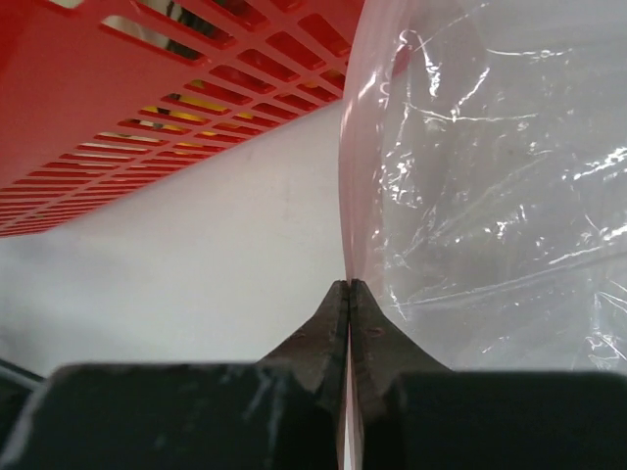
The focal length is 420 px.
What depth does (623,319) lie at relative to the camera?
0.20 m

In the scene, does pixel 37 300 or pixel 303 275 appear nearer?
pixel 303 275

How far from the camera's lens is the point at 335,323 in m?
0.10

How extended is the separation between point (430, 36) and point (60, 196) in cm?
26.5

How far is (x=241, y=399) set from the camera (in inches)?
1.25

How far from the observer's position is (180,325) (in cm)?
34.2

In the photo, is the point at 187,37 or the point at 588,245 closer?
the point at 187,37

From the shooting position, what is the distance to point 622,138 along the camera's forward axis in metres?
0.20

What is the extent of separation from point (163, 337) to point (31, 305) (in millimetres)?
185

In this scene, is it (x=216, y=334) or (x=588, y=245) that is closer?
(x=588, y=245)

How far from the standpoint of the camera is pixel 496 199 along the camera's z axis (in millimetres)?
223

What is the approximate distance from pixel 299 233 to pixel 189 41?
151 millimetres

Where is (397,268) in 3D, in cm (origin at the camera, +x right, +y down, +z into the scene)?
(4.9, 1.9, 24.5)

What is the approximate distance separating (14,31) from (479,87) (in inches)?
7.97

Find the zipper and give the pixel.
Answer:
(353, 176)

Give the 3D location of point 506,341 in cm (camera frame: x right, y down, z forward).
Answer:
(10.5, 5.8, 22.2)

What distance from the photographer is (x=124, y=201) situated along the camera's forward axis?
37.3 cm

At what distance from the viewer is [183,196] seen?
0.34 m
